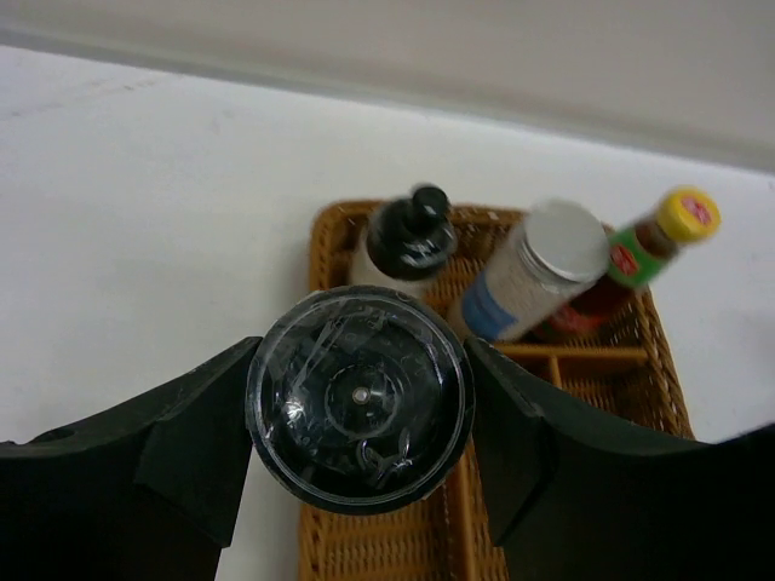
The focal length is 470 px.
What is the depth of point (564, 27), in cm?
47.0
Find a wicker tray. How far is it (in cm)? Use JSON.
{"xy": [620, 369], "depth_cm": 40.3}
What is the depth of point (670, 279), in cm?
50.2
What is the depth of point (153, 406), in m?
0.091
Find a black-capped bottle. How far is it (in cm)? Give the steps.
Location: (407, 242)
Endpoints: (366, 229), (455, 247)
Size in pixels = √((455 − 366)² + (247 − 229)²) = 91 px
Real size ≈ 6.1 cm
Distance = focal length × real size ÷ size in pixels = 470 × 6.1 ÷ 91 = 31.5 cm
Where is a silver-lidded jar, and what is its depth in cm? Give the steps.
Location: (552, 254)
Endpoints: (499, 248), (558, 307)
Size in pixels = √((558 − 499)² + (307 − 248)²) = 83 px
Real size ≈ 5.4 cm
Distance = focal length × real size ÷ size in pixels = 470 × 5.4 ÷ 83 = 30.6 cm
